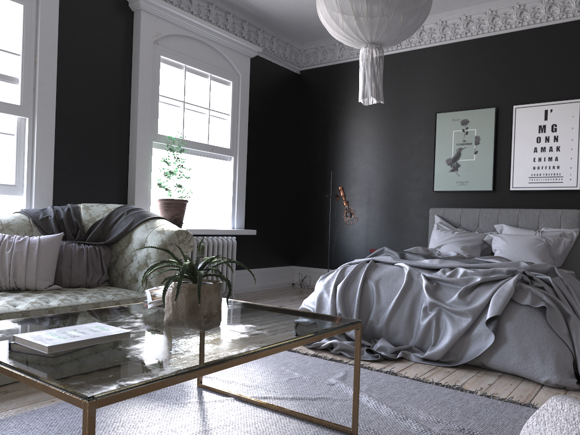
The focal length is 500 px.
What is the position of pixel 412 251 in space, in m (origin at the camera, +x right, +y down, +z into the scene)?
(1.30, 0.25, 5.34)

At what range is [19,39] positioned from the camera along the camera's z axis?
4545 mm

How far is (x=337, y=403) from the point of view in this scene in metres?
2.85

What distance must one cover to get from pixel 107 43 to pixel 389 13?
3.46 meters

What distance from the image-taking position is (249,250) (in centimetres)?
735

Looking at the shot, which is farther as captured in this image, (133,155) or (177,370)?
(133,155)

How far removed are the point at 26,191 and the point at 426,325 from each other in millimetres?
3717

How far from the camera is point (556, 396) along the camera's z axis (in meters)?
0.69

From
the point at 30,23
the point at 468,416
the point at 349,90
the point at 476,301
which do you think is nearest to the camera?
the point at 468,416

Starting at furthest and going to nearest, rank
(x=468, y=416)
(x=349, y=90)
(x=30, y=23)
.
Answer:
(x=349, y=90), (x=30, y=23), (x=468, y=416)

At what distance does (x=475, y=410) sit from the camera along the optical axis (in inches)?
111

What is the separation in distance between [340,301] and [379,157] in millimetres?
3581

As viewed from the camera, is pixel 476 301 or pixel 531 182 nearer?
pixel 476 301

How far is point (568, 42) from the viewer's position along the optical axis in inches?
234

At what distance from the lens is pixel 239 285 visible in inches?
282

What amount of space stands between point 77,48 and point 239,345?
4.40m

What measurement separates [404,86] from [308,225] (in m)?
2.55

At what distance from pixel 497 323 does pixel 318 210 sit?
15.1 feet

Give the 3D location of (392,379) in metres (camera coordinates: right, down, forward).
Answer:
(0.68, 1.01, 3.33)

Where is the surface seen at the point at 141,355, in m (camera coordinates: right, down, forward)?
(-0.49, 0.42, 1.66)

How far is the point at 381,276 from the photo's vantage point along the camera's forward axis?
14.4 feet

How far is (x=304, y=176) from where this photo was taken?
26.7 ft

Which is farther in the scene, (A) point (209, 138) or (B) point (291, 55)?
(B) point (291, 55)
